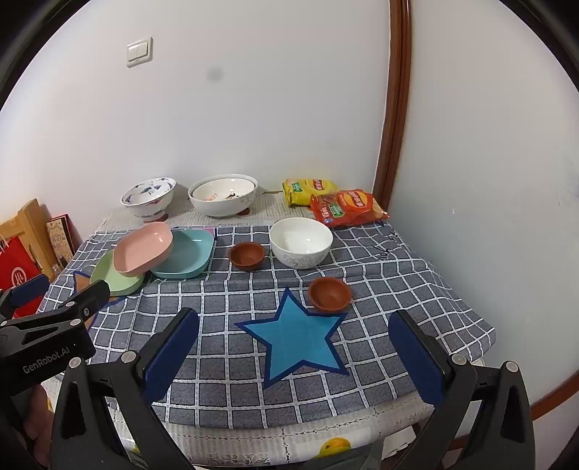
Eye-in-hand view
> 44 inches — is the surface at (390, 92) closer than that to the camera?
yes
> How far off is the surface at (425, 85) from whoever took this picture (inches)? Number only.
17.4
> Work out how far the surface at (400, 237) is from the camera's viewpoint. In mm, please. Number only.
537
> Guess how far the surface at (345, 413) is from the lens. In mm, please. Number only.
217
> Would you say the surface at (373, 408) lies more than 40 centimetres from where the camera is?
no
